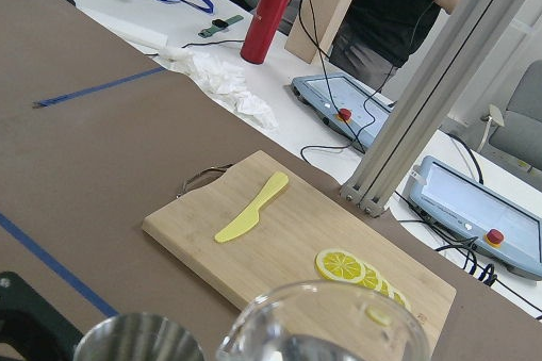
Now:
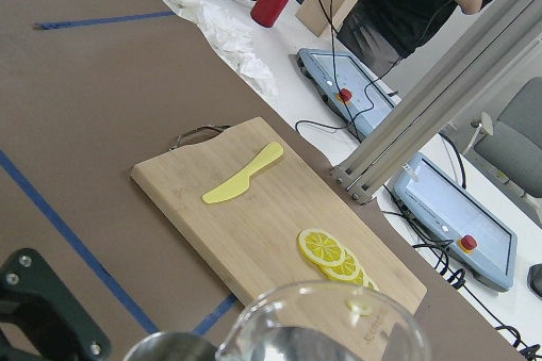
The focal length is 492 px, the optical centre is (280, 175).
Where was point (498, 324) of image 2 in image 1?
[540, 313]
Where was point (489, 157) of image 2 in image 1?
[506, 148]
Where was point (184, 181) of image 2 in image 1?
[195, 225]
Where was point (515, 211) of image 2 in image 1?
[539, 196]
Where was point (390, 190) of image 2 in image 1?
[405, 198]
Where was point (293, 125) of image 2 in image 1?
[297, 152]
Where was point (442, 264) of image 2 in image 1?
[470, 262]
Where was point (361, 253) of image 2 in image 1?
[382, 266]
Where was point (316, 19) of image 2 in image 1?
[305, 47]
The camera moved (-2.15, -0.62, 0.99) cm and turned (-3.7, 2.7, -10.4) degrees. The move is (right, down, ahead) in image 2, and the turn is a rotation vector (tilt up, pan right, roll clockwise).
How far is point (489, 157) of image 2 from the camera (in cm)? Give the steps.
Same point in image 1: (506, 148)
Lens distortion: small
Without the rotation = (506, 148) rotated by (3.7, -2.7, 10.4) degrees = (483, 156)
Parallax in x = 483 − 489 = -6 px, too small to triangulate
Estimated depth ≈ 217.3 cm
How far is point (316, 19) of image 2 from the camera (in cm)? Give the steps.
Same point in image 1: (305, 47)
Lens distortion: small
Without the rotation = (305, 47) rotated by (3.7, -2.7, 10.4) degrees = (308, 18)
Parallax in x = 308 − 316 = -8 px, too small to triangulate
Estimated depth ≈ 131.1 cm
